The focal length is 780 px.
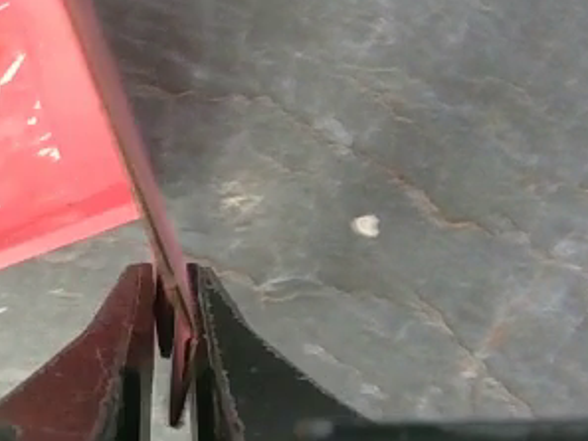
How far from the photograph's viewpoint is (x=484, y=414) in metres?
0.251

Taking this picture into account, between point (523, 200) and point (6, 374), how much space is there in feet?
0.529

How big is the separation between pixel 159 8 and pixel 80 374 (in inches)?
5.58

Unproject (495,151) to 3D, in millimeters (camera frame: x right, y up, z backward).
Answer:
(58, 20, -235)

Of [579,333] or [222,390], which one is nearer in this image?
[222,390]

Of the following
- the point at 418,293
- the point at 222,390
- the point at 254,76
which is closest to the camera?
the point at 222,390

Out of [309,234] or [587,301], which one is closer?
[309,234]

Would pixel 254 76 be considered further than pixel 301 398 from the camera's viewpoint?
Yes

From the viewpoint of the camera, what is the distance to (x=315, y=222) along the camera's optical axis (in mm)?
229

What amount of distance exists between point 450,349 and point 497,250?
0.033m

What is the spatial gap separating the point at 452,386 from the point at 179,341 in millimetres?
157

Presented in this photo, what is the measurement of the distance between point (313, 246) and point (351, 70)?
5.2 cm

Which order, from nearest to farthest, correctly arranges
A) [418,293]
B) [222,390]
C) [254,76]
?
1. [222,390]
2. [254,76]
3. [418,293]

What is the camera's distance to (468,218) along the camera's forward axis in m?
0.238

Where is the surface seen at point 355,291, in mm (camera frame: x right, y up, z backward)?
(17, -21, -236)

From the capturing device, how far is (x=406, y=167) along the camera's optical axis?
23.1cm

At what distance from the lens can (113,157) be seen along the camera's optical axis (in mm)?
213

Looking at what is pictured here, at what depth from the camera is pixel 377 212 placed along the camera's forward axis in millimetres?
232

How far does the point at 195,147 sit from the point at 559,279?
11.7 centimetres

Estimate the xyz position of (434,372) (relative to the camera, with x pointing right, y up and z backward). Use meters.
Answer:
(0.042, -0.046, -0.246)

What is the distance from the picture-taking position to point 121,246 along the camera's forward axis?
0.723ft

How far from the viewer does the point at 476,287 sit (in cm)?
24.3

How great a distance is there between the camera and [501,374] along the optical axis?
0.820ft
